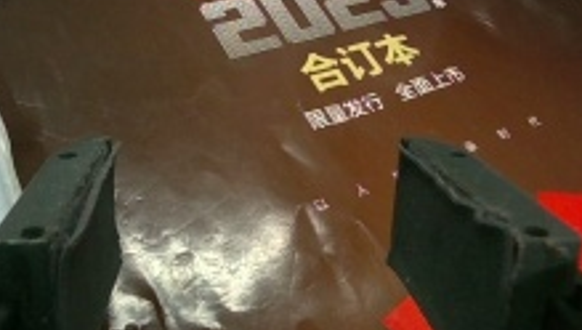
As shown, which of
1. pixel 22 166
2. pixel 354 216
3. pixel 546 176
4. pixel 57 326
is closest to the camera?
pixel 57 326

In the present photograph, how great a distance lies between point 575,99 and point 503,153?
1.54 inches

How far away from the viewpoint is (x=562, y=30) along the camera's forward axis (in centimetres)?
21.1

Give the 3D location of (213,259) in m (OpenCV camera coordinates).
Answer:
(-0.018, 0.021, 0.129)

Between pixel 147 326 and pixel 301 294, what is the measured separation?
35 mm

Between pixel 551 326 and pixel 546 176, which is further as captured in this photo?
pixel 546 176

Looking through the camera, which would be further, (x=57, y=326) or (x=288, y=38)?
(x=288, y=38)

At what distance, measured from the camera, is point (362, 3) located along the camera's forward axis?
0.628 ft

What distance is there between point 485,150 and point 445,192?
0.298 feet

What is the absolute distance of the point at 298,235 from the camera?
13.9 centimetres

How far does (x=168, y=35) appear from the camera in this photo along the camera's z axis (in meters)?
0.161

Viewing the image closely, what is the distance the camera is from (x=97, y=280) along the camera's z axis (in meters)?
0.082

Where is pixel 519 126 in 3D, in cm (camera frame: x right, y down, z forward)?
(6.6, -1.2, 18.0)

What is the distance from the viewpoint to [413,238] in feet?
0.318

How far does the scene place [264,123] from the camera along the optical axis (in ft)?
0.506

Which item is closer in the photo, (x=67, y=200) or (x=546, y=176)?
(x=67, y=200)

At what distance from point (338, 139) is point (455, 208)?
0.076m

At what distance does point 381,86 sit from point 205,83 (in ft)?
0.172

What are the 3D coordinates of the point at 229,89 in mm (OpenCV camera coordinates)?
(-17, -21, 157)

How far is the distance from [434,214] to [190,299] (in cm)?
5.8

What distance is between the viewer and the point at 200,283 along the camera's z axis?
0.412 ft

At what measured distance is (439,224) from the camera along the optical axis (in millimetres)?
88

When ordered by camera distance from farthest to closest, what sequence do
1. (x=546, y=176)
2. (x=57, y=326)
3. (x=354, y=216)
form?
(x=546, y=176)
(x=354, y=216)
(x=57, y=326)
